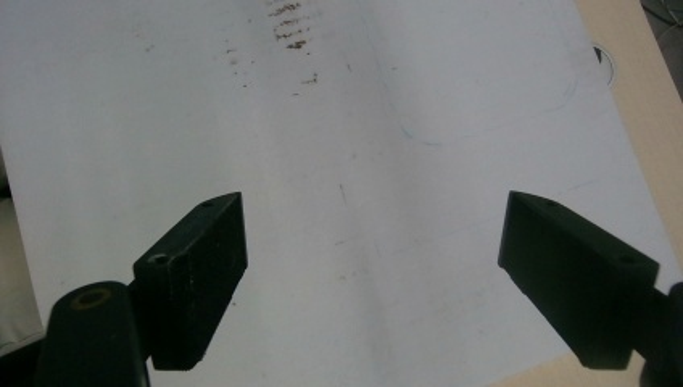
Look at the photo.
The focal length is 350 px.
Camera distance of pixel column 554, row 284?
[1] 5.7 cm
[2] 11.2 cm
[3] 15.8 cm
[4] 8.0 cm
4
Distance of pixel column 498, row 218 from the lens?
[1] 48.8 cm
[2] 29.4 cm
2
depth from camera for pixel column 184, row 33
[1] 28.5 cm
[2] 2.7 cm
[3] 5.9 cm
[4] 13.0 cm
1
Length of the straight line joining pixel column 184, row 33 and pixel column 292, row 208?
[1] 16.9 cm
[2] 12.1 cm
1
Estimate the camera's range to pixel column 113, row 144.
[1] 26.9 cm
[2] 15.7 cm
1
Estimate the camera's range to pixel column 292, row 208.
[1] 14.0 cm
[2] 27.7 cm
2
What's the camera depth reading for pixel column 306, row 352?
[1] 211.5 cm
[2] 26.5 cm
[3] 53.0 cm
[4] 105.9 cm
2
